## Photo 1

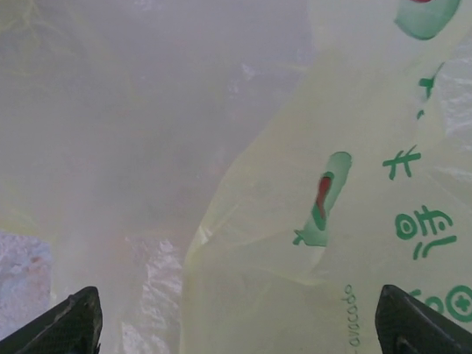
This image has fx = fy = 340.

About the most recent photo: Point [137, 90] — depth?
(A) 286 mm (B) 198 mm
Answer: A
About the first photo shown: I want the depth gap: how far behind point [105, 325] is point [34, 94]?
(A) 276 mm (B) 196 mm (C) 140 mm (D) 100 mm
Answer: D
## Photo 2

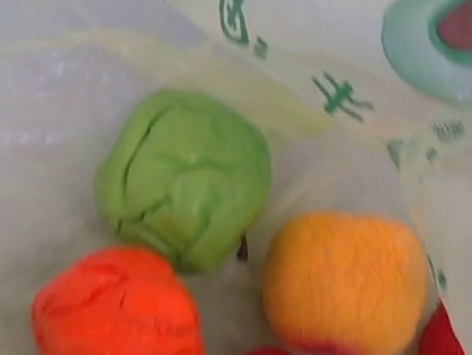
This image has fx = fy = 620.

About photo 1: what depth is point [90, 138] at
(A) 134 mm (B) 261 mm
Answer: B
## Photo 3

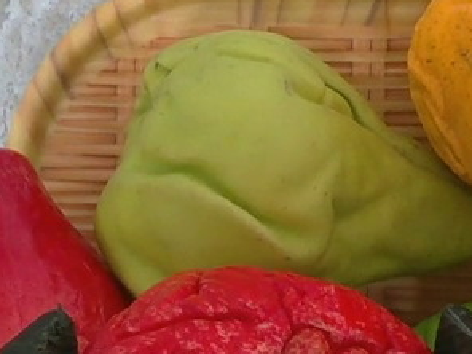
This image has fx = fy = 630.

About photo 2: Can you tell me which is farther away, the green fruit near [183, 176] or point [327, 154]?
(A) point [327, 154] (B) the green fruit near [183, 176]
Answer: A
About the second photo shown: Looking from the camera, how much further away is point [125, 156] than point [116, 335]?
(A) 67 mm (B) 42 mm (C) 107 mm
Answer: B
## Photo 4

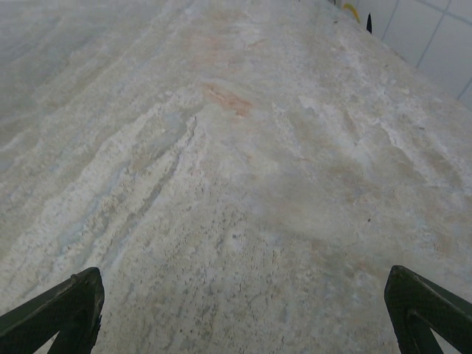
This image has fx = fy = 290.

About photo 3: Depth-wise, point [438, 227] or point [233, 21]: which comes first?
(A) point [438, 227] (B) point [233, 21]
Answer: A
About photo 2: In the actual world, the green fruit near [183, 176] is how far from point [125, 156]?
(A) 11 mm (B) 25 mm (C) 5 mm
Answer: B
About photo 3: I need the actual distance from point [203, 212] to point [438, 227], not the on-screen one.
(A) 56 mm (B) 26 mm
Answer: A
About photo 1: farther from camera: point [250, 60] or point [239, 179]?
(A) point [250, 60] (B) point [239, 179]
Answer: A
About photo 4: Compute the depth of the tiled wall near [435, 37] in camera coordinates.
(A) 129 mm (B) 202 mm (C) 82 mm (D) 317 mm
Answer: D
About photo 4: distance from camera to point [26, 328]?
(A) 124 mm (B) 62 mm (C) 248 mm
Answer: B
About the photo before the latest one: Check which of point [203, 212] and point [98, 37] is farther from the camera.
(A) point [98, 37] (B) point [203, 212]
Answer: A
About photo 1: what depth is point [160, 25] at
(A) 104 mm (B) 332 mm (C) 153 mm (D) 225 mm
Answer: B
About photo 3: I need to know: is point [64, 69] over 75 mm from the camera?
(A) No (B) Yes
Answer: B
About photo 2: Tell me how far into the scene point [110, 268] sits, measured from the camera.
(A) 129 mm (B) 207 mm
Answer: B
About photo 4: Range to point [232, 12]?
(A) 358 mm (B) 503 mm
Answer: A
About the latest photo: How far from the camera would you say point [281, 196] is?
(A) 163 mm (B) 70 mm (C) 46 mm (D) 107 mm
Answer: A
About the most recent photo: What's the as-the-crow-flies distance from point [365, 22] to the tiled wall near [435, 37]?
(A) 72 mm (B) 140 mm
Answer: B
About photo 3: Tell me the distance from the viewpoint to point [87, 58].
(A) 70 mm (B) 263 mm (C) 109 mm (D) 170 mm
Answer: D
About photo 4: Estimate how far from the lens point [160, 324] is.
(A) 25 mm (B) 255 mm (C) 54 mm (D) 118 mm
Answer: D
